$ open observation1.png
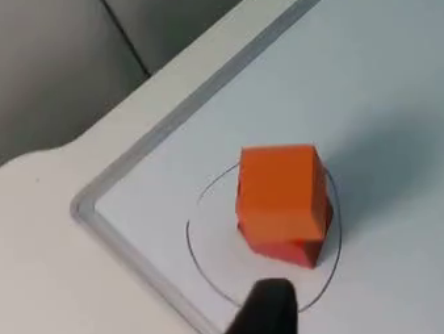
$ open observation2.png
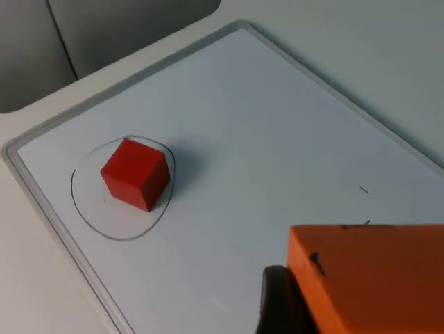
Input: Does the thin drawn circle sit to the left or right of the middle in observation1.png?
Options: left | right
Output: right
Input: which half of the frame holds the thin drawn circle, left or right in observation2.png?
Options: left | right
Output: left
